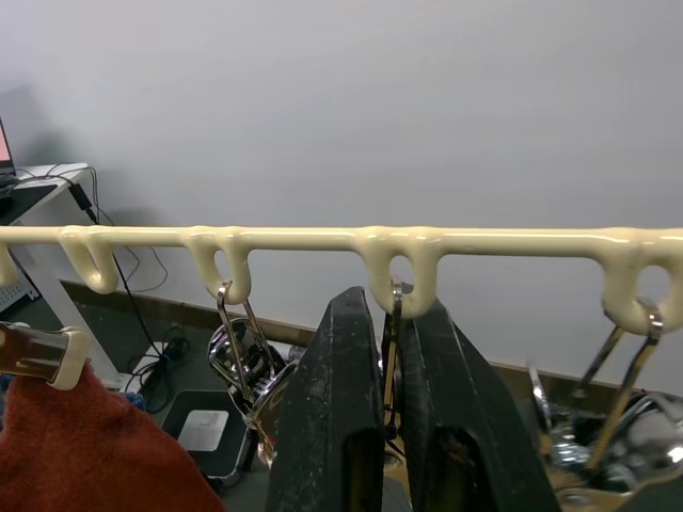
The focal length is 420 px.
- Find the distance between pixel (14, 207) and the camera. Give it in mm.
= 865
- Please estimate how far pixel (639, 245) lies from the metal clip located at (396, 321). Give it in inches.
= 1.8
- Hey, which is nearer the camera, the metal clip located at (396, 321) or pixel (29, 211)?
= metal clip located at (396, 321)
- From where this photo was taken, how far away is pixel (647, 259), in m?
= 0.072
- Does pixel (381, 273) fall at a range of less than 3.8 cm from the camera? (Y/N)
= N
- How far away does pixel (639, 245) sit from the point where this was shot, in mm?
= 71
